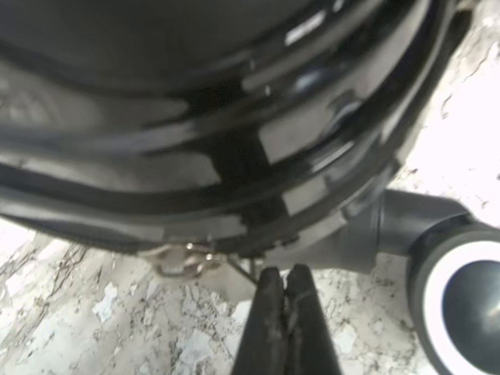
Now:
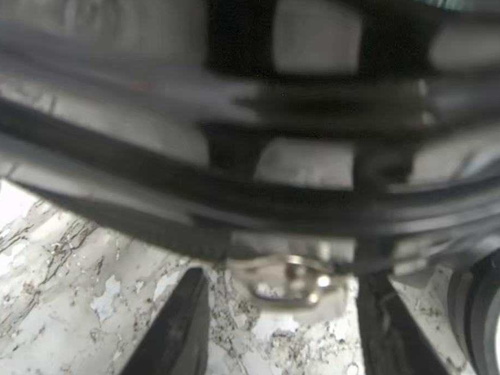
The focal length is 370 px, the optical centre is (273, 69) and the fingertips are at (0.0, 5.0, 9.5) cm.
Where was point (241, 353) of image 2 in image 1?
[224, 336]
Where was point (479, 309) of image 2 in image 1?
[412, 283]
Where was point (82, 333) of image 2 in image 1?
[86, 334]
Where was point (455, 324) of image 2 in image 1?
[404, 290]
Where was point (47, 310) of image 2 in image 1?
[55, 318]
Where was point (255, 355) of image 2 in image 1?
[235, 337]
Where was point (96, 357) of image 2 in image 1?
[99, 353]
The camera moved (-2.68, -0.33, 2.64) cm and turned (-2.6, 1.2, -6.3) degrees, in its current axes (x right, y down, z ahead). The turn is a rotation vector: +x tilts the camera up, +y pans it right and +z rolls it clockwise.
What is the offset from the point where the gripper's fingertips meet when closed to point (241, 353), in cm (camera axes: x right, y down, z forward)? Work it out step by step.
Same point in image 1: (224, 336)
Lens distortion: small
With the camera's turn undone = (224, 336) rotated by (2.6, -1.2, 6.3) degrees = (190, 305)
Disparity in x = 190 - 241 = -51 px
Pixels from centre = 190 - 273 = -83 px
Depth = (focal length · move right - pixels from centre · move ahead) / disparity = (370 · (-2.68) - (-83) · 2.64) / (-51) = (-991.6 - (-219.12)) / (-51) = -772.48 / (-51) = 15.1 cm
Right of the camera ≈ -1.3 cm
Down from the camera ≈ 10.9 cm
Offset = (right, down, depth) - fingertips = (-1.3, 10.9, 15.1) - (0.0, 5.0, 9.5) = (-1.3, 5.9, 5.6) cm
Between the fingers? no
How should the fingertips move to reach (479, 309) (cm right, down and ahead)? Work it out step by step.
Same point in image 1: (412, 283)
Lens distortion: small
With the camera's turn undone = (412, 283) rotated by (2.6, -1.2, 6.3) degrees = (377, 273)
Disparity in x = 377 - 479 = -102 px
Pixels from centre = 377 - 273 = 104 px
Depth = (focal length · move right - pixels from centre · move ahead) / disparity = (370 · (-2.68) - 104 · 2.64) / (-102) = (-991.6 - 274.56) / (-102) = -1266.16 / (-102) = 12.4 cm
Right of the camera ≈ 6.9 cm
Down from the camera ≈ 7.5 cm
Offset = (right, down, depth) - fingertips = (6.9, 7.5, 12.4) - (0.0, 5.0, 9.5) = (6.9, 2.5, 2.9) cm
Between the fingers? no
